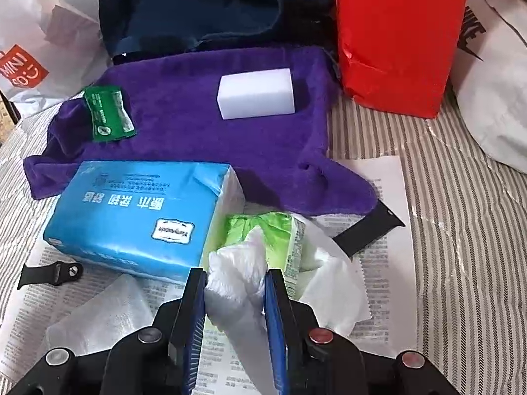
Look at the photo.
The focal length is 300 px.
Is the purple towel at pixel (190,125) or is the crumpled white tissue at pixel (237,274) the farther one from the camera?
purple towel

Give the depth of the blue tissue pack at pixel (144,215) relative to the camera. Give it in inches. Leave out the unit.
8.1

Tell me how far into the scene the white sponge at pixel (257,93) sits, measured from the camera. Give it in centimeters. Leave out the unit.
30.2

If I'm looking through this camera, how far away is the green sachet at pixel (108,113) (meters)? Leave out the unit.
0.370

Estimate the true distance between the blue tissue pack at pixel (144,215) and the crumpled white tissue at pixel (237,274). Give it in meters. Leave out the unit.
0.109

